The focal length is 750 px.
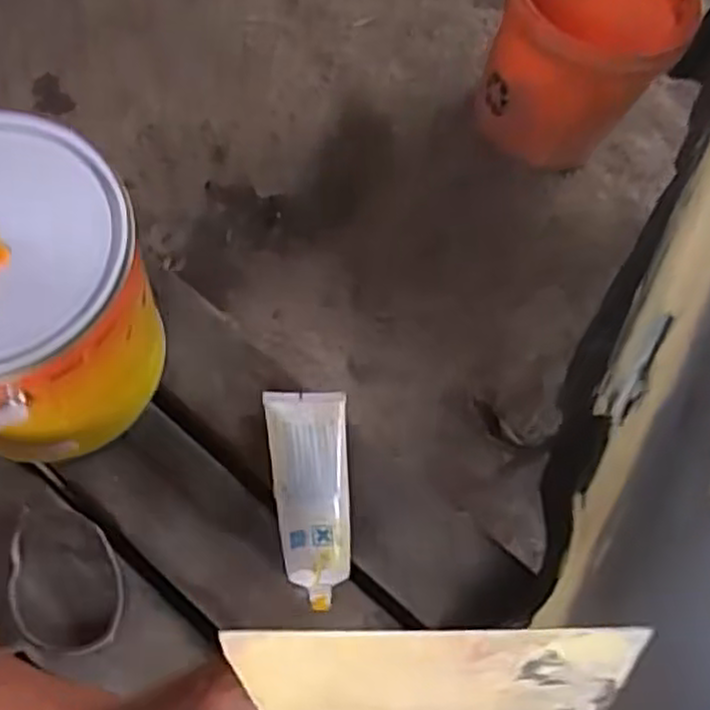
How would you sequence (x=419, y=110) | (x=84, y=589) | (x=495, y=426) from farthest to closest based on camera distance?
(x=419, y=110) > (x=495, y=426) > (x=84, y=589)

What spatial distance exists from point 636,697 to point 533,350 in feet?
3.106

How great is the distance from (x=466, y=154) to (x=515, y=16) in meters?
0.266

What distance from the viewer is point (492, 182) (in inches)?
57.28

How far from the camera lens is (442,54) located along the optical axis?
170.0 centimetres

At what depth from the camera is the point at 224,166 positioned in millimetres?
1369

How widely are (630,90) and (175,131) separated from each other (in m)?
0.791

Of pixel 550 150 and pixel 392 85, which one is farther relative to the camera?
pixel 392 85

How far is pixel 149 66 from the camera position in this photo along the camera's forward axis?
1380 millimetres

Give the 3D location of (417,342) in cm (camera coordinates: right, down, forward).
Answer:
(10.0, -2.2, 127.7)

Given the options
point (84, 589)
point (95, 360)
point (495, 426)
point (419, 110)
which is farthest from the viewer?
point (419, 110)

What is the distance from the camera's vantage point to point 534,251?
138.5cm

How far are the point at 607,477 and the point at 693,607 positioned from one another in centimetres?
9.2

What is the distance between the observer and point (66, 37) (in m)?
1.487

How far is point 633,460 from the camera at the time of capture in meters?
0.474

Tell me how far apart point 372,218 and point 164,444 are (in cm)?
91.8

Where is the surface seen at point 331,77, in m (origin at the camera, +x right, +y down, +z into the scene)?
(-0.050, -0.556, 1.490)

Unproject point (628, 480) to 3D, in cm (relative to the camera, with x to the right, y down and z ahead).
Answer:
(15.8, 7.3, 46.5)

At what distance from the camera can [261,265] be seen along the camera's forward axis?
1.281 metres

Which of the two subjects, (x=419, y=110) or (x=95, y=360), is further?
(x=419, y=110)

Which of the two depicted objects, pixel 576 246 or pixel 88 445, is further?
pixel 576 246

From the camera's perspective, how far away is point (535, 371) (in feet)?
4.237

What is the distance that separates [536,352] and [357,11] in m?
0.918
